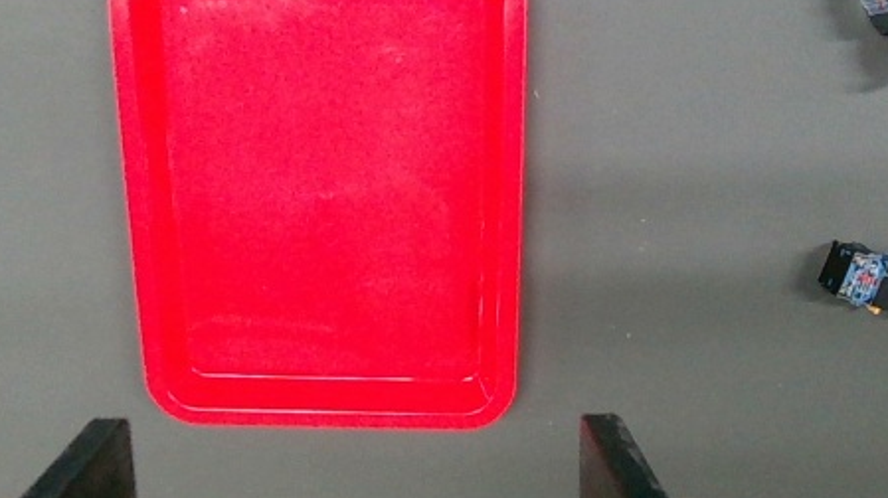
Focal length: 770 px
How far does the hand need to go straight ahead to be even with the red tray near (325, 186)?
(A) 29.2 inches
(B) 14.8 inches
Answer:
B
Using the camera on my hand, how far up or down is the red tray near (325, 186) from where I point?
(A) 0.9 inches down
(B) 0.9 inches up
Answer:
B
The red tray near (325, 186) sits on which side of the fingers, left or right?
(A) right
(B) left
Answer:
B
